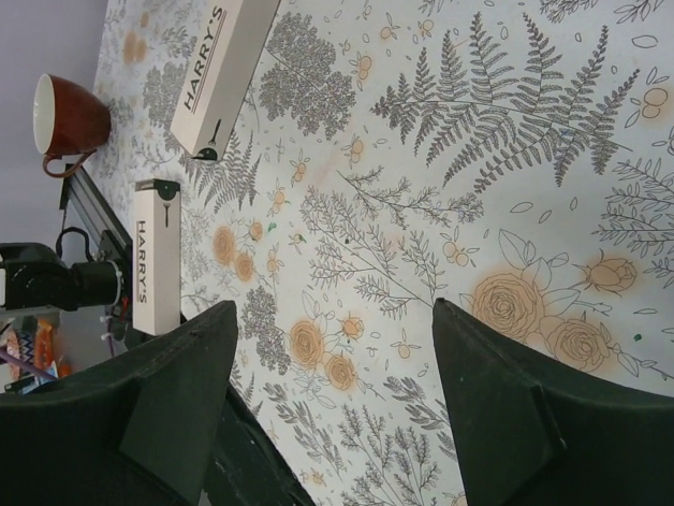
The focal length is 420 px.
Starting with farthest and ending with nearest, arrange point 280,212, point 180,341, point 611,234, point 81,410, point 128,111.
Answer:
point 128,111, point 280,212, point 611,234, point 180,341, point 81,410

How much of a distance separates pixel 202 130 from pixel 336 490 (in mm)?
337

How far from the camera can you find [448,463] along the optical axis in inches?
10.45

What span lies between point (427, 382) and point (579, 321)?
0.10 metres

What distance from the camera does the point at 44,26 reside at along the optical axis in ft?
2.10

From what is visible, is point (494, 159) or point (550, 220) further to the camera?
point (494, 159)

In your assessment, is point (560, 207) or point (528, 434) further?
point (560, 207)

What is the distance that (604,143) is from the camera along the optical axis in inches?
8.07

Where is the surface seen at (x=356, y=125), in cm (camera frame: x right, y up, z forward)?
(1.5, 9.4, 31.2)

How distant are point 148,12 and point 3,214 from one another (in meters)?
0.47

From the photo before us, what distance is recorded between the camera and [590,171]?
20.9 cm

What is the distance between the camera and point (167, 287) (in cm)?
48.5

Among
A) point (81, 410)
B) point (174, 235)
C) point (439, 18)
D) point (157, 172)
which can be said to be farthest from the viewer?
point (157, 172)

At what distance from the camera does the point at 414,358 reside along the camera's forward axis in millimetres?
281

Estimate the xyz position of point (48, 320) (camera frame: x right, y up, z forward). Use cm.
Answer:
(-60.4, -14.2, 87.5)

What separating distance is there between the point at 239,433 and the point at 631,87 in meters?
0.42

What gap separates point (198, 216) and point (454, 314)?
0.40m

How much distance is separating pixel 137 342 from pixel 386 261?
0.44m

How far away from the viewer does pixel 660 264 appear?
0.19 meters

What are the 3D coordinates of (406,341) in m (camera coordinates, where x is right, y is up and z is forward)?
(0.047, -0.060, 0.285)

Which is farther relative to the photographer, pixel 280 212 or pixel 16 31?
pixel 16 31

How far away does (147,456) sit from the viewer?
8.1cm

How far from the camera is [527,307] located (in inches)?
9.09
